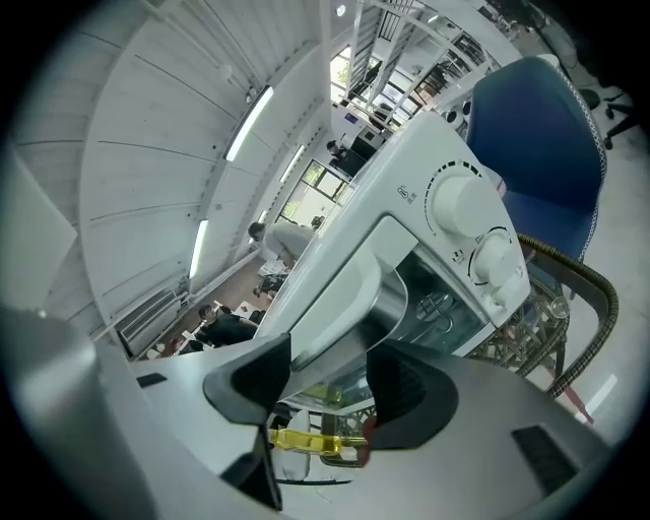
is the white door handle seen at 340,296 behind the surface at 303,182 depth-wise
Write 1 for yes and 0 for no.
0
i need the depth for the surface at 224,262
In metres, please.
4.219 metres
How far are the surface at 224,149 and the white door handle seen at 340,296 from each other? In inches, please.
119.5 inches
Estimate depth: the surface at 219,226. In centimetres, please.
315.2 centimetres
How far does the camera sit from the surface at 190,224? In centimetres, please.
213.6 centimetres
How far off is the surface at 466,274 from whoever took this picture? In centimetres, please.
9.6 centimetres
